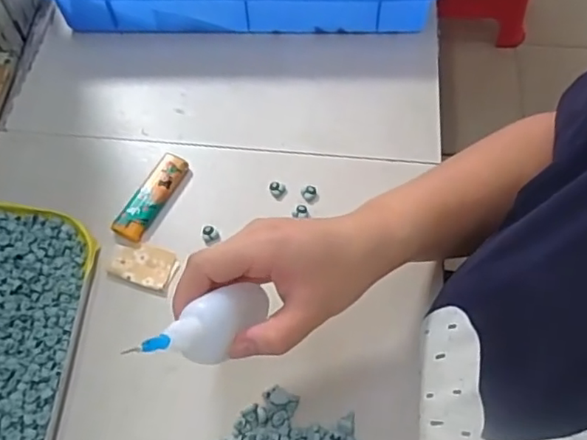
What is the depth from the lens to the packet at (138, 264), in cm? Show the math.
Edges: (111, 254), (173, 276)
True size across the view ≈ 4.9 cm
Size in the image = sqrt((173 - 111)^2 + (276 - 254)^2) = 66 px
Focal length ≈ 580 px
Depth = focal length * true size / size in the image = 580 * 4.9 / 66 = 43.1 cm
